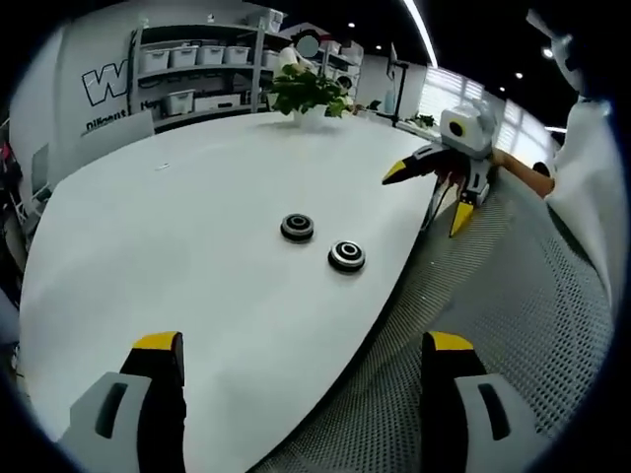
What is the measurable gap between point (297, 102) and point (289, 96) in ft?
0.155

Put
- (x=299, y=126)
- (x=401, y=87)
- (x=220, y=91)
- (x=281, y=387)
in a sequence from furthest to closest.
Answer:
(x=220, y=91) → (x=401, y=87) → (x=299, y=126) → (x=281, y=387)

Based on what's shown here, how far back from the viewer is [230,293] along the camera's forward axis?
0.202 m

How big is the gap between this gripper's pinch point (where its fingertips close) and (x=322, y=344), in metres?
0.070

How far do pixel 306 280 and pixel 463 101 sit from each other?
19.624 feet

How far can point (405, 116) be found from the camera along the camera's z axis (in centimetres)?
429.0

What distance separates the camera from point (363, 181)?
458 mm

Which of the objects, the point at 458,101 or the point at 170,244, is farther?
the point at 458,101

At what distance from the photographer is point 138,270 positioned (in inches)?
7.70

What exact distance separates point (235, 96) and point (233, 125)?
180.1 cm

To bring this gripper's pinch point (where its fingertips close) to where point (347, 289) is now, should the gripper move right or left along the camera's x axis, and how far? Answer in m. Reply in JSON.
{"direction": "right", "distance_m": 0.038}

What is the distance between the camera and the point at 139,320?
0.151m

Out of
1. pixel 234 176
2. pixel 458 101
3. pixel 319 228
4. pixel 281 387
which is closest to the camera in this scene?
pixel 281 387

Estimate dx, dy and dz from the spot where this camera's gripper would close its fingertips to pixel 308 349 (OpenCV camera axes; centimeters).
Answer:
(-0.6, 3.9, 5.4)

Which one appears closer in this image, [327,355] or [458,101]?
[327,355]

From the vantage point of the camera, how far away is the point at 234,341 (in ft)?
0.539

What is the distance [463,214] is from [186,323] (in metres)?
0.339

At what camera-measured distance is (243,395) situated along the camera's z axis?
0.128 metres

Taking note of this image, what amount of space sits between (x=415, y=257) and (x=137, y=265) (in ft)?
1.323

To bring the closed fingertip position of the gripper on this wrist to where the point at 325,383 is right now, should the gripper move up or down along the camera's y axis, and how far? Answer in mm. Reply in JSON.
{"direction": "down", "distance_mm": 63}

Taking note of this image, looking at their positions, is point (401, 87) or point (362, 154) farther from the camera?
point (401, 87)

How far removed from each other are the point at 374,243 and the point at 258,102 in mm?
2672

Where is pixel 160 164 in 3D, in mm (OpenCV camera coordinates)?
(-419, -214, 442)

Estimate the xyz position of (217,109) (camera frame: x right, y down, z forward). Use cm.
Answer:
(-103.9, -146.2, 182.4)

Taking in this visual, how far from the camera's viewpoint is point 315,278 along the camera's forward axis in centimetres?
23.3

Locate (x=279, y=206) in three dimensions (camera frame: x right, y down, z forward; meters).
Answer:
(-0.050, -0.056, 0.333)

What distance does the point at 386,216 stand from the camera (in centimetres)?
35.6
